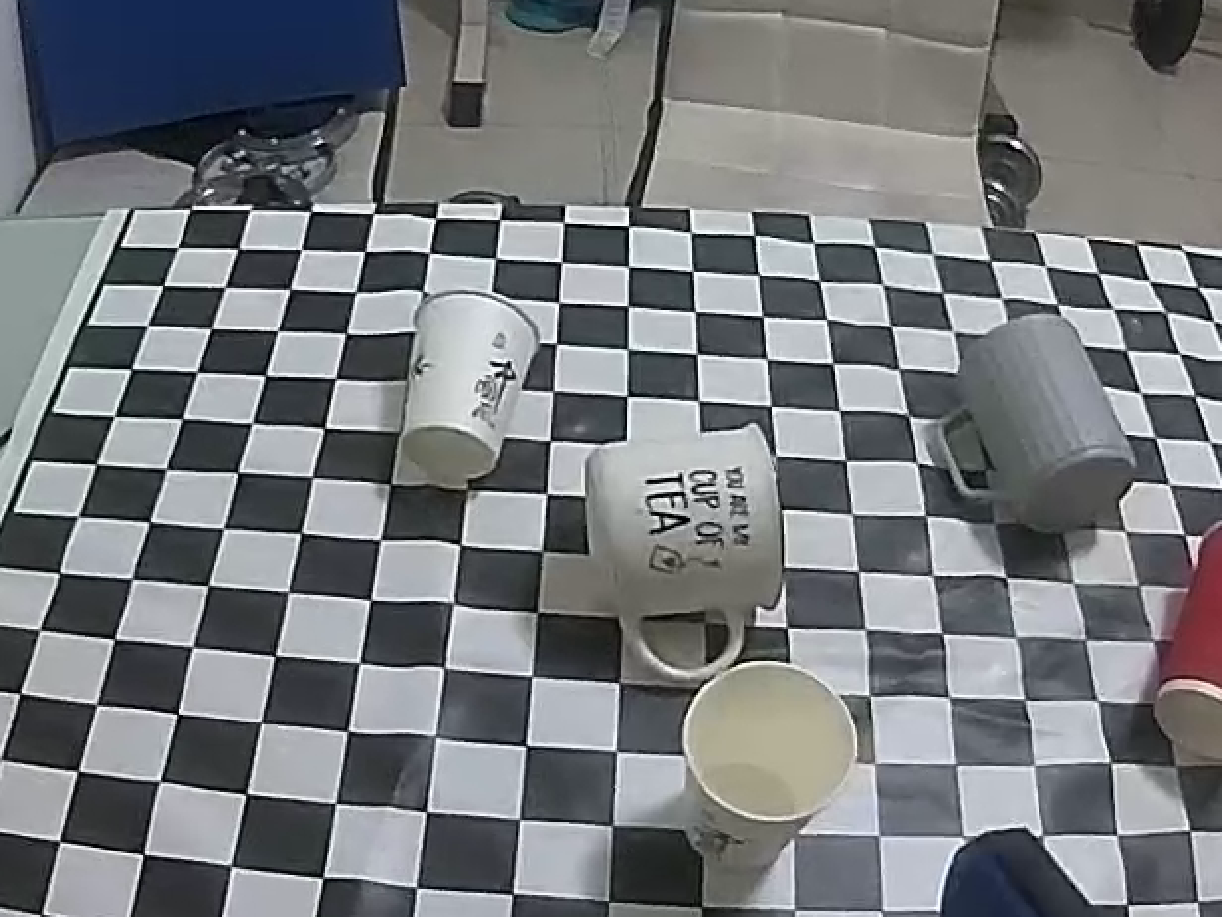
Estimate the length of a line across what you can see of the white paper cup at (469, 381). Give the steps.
Actual size ≈ 11.1 cm
Edge pixels: (452, 486), (484, 292)
Size in the image = √((484 − 452)² + (486 − 292)²) = 197 px
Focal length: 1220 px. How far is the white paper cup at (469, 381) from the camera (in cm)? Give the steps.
Distance = focal length × actual size / size in the image = 1220 × 11.1 / 197 = 68.7 cm
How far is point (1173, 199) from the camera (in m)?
1.97
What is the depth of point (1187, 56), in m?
2.32
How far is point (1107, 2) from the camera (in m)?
2.36
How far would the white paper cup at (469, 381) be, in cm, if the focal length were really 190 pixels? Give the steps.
Distance = focal length × actual size / size in the image = 190 × 11.1 / 197 = 10.7 cm
